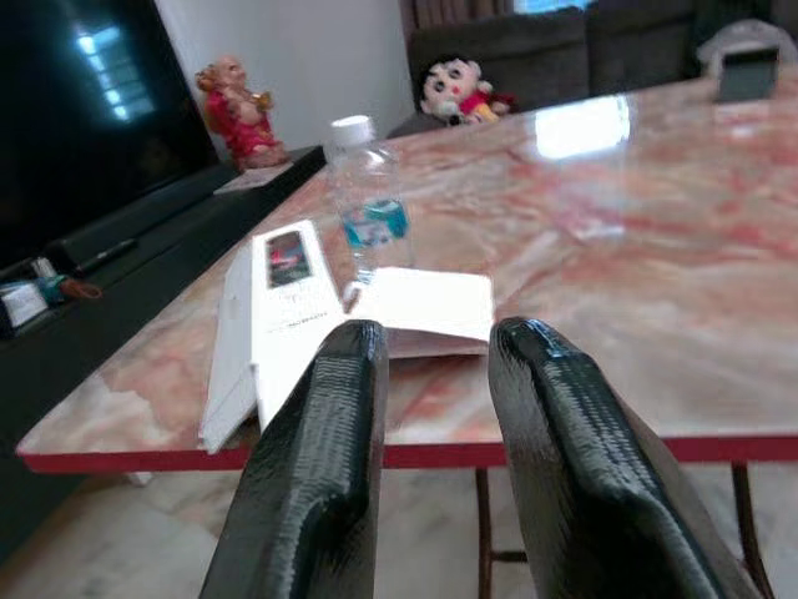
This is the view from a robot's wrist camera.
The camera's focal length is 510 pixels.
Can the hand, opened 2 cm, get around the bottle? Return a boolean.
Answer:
false
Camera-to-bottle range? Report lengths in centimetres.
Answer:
~38.6 cm
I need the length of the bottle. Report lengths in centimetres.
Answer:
~11.5 cm
